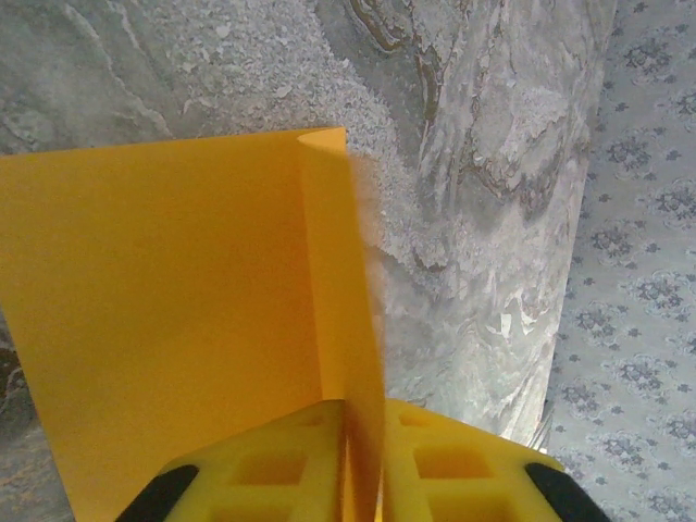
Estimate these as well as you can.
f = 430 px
what depth is the spot at pixel 487,84 at
A: 42.2 centimetres B: 23.0 centimetres
Answer: B
Find the distance between the spot at pixel 390,313 and the camera.
A: 40.0 centimetres B: 19.3 centimetres C: 82.8 centimetres
Answer: B
From where the camera is, is the spot at pixel 236,385 the more distant one compared to the spot at pixel 538,157?
A: No B: Yes
Answer: A
I want to know how far the spot at pixel 88,17 is from the camera.
A: 8.0 centimetres B: 4.6 centimetres
Answer: A
The spot at pixel 156,186 or the spot at pixel 474,255: which one is nearer the camera?
A: the spot at pixel 474,255 B: the spot at pixel 156,186
Answer: B
